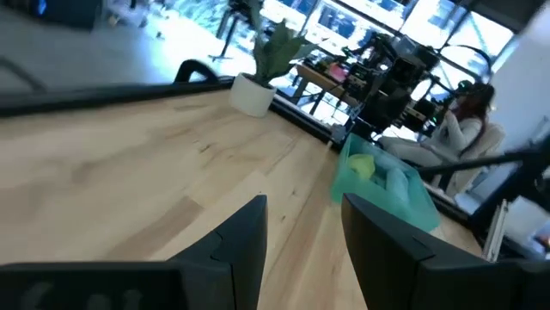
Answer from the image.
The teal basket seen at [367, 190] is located 38.0 cm from the end effector's fingertips.
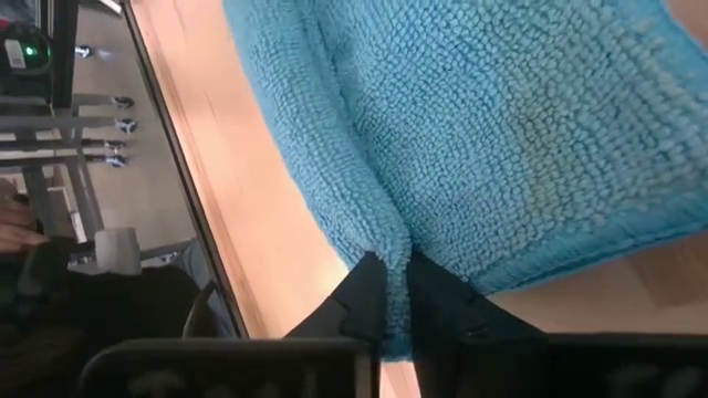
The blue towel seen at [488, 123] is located 4.8 cm from the end effector's fingertips.
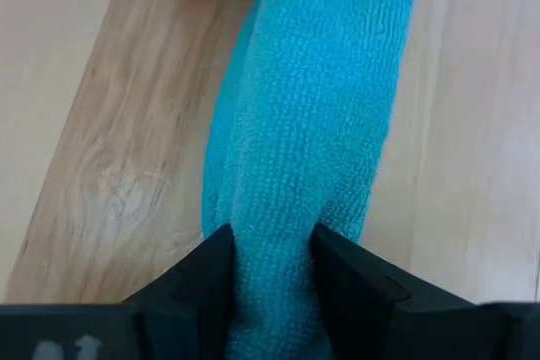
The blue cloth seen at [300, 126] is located 3.9 cm from the end effector's fingertips.
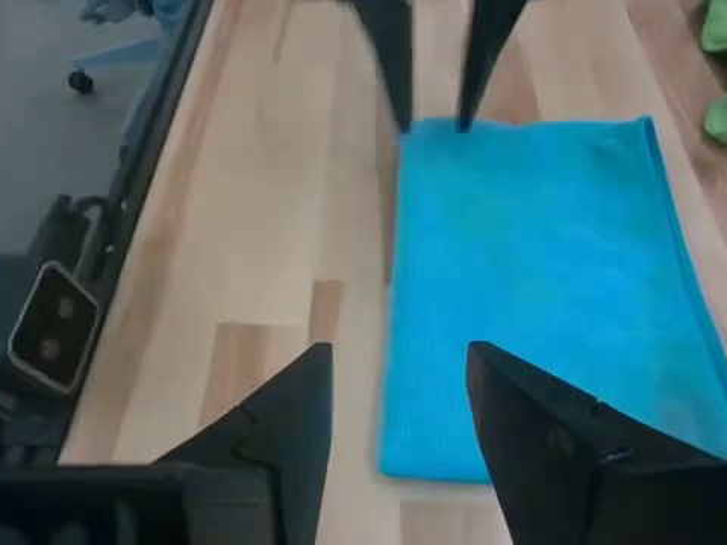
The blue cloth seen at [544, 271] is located 16.3 cm from the end effector's fingertips.
